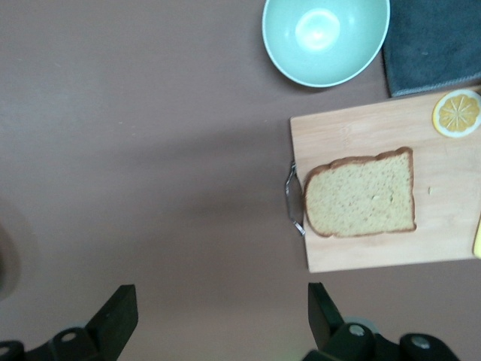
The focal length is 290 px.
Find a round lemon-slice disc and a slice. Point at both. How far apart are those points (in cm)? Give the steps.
Round lemon-slice disc: pixel (456, 113), depth ≈ 35.7 cm
Slice: pixel (356, 195), depth ≈ 39.3 cm
Difference in the image plane ≈ 15.2 cm
Depth difference = 39.3 − 35.7 = 3.6 cm
Distance = √(difference in the image plane² + depth difference²) = √(15.2² + 3.6²) = 15.6 cm
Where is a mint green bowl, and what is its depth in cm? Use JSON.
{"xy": [321, 41], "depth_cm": 35.1}
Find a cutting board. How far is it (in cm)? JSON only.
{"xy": [373, 129], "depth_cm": 37.8}
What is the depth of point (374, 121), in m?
0.374
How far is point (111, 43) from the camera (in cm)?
38.7
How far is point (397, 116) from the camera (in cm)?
36.9
